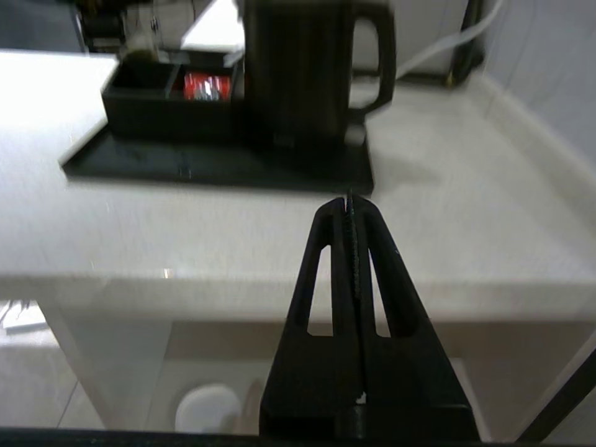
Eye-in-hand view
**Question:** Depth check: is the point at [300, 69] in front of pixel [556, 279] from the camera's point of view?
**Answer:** No

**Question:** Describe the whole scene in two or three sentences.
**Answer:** A black gripper points forward towards a pale countertop. On the counter is a black tray holding a dark vessel with a handle and a black compartment box with something red inside. Below the counter is an open space with a round white object in it.

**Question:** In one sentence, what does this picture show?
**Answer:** It shows a black gripper in front of a pale counter, on which a black tray holds a dark handled vessel and a small compartment box.

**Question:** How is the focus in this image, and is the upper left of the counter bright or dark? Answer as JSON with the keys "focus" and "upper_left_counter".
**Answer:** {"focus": "soft and blurry", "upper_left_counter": "bright"}

